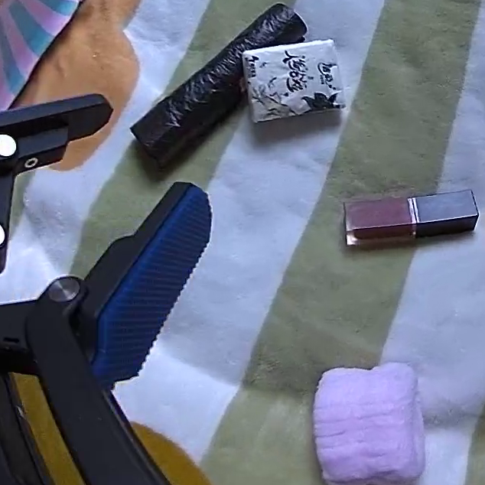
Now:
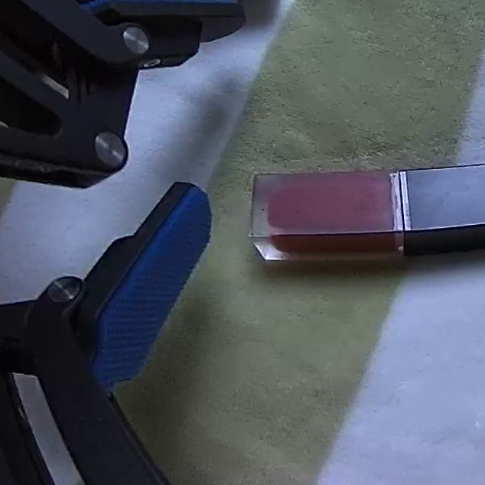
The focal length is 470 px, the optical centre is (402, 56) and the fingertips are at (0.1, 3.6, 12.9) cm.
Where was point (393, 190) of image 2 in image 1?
[410, 206]
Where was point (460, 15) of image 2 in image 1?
[437, 120]
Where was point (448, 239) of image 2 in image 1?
[435, 227]
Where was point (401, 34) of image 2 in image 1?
[407, 131]
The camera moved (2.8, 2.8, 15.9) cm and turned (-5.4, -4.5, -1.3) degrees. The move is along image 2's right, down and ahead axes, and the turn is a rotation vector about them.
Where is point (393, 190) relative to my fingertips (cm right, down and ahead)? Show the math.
Match in image 1: (410, 206)
Lens distortion: small
Corrected for the turn = (410, 206) rotated by (5.4, 4.5, 1.3) degrees = (444, 160)
Disparity in x = 444 - 393 = 51 px
Pixels from centre = 444 - 402 = 42 px
Depth = (focal length * move right - pixels from centre * move ahead) / disparity = (470 * 2.8 - 42 * 15.9) / 51 = (1316 - 667.8) / 51 = 648.2 / 51 = 12.7 cm
Right of the camera ≈ -0.3 cm
Down from the camera ≈ 3.8 cm
From the fingertips = (right, down, depth) - fingertips = (-0.3, 3.8, 12.7) - (0.1, 3.6, 12.9) = (-0.4, 0.2, -0.2) cm
Would closing now pinch that exact spot? yes
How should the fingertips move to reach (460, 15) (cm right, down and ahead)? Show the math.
Match in image 1: (437, 120)
Lens distortion: small
Corrected for the turn = (437, 120) rotated by (5.4, 4.5, 1.3) degrees = (473, 77)
Disparity in y = 77 - 15 = 62 px
Pixels from centre = 77 - 56 = 21 px
Depth = (focal length * move down - pixels from centre * move ahead) / disparity = (470 * 2.8 - 21 * 15.9) / 62 = (1316 - 333.9) / 62 = 982.1 / 62 = 15.8 cm
Right of the camera = (x - centre x) * depth / focal length = (460 - 402) * 15.8 / 470 = 1.9 cm
Down from the camera = (y - centre y) * depth / focal length = (15 - 56) * 15.8 / 470 = -1.4 cm
From the fingertips = (right, down, depth) - fingertips = (1.9, -1.4, 15.8) - (0.1, 3.6, 12.9) = (1.8, -5.0, 2.9) cm
Would closing now pinch that exact spot? no
